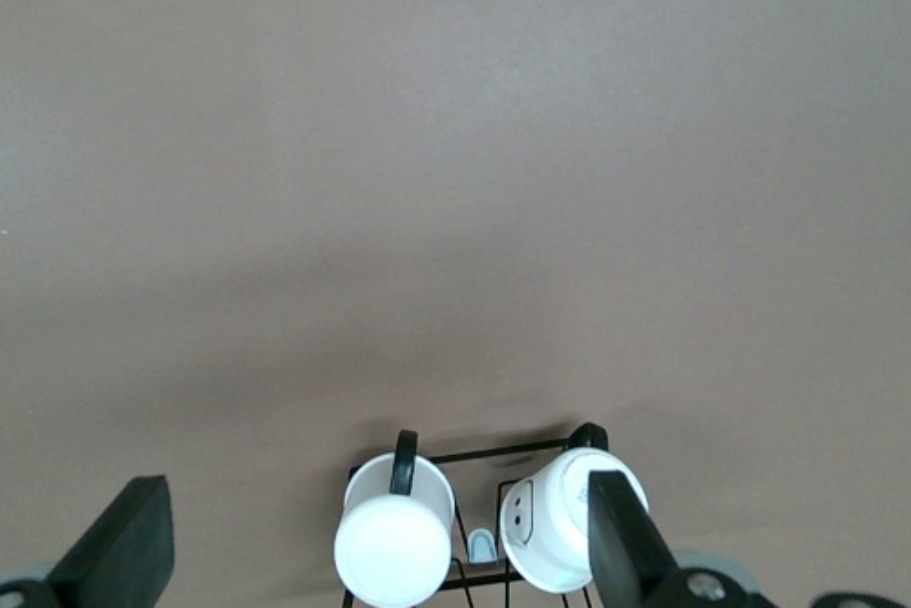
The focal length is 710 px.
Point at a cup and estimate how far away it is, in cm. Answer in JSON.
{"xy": [393, 539], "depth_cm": 52.0}
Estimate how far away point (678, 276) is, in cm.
64.3
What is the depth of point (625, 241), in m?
0.64
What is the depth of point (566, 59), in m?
0.62
